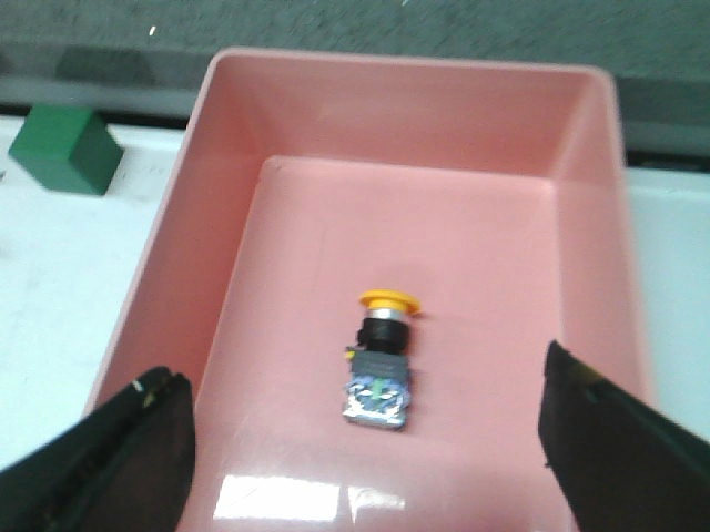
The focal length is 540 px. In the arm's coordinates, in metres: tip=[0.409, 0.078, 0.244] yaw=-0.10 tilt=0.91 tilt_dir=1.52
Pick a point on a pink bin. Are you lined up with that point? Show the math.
Pink bin: at (300, 133)
Spot straight below the gripper: (394, 517)
Offset right in the picture ≈ -0.053 m
Offset up in the picture ≈ 0.246 m
Picture right, in the arm's axes = (cos(yaw), sin(yaw)) = (cos(-0.10), sin(-0.10)) = (0.995, -0.100)
Picture up, in the arm's axes = (-sin(yaw), cos(yaw)) = (0.100, 0.995)
Move = offset right × picture right + offset up × picture up = -0.053 × (0.995, -0.100) + 0.246 × (0.100, 0.995) = (-0.028, 0.250) m
Goal = tip + move = (0.409, 0.078) + (-0.028, 0.250) = (0.381, 0.328) m
Length of the move = √((-0.028)² + 0.250²) = 0.252 m
Lined up (within 0.02 m)? 0.252 ≥ 0.02, so no
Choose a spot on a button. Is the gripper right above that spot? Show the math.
Button: at (381, 360)
Spot straight below the gripper: (394, 517)
Offset right in the picture ≈ -0.002 m
Offset up in the picture ≈ 0.076 m
Picture right, in the arm's axes = (cos(yaw), sin(yaw)) = (cos(-0.10), sin(-0.10)) = (0.995, -0.100)
Picture up, in the arm's axes = (-sin(yaw), cos(yaw)) = (0.100, 0.995)
Move = offset right × picture right + offset up × picture up = -0.002 × (0.995, -0.100) + 0.076 × (0.100, 0.995) = (0.006, 0.076) m
Goal = tip + move = (0.409, 0.078) + (0.006, 0.076) = (0.415, 0.154) m
Length of the move = √(0.006² + 0.076²) = 0.076 m
Lined up (within 0.02 m)? 0.076 ≥ 0.02, so no
